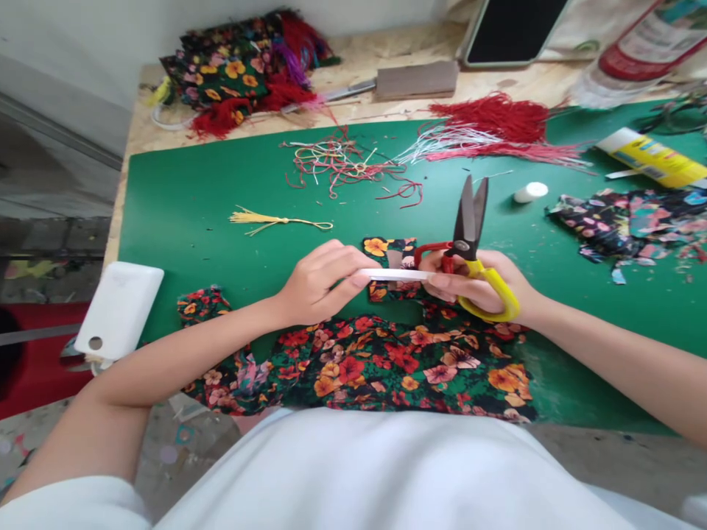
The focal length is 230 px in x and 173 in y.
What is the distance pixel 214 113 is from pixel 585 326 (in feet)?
1.655

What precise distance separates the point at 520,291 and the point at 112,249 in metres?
0.480

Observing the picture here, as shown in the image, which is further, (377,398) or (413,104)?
(413,104)

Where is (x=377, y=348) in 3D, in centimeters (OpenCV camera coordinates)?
(2.3, 11.5, 24.9)

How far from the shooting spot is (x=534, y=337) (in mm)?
259

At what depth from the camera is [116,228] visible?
29.1 centimetres

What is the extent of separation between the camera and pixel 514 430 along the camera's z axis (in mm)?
241

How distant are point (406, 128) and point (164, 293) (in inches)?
16.15

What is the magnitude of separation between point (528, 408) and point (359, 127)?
437 mm

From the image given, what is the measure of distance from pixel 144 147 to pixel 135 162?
3.7 centimetres

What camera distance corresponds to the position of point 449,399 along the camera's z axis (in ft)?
0.780

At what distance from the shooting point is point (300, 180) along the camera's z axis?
0.291 meters

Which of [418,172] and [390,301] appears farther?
[418,172]

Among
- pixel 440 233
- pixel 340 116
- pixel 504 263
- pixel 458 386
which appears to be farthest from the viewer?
pixel 340 116

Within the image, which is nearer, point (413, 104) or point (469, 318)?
point (469, 318)

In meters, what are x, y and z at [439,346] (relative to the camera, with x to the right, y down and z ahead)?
(0.085, 0.110, 0.253)

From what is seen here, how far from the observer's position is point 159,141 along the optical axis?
12.23 inches

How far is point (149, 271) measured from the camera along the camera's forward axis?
254mm

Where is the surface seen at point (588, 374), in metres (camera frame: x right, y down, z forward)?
(0.213, 0.135, 0.252)

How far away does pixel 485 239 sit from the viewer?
27.6 cm

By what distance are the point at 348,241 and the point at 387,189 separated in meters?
0.093

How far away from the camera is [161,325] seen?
0.873 feet

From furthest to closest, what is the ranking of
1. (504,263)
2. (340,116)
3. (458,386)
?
(340,116) > (458,386) > (504,263)
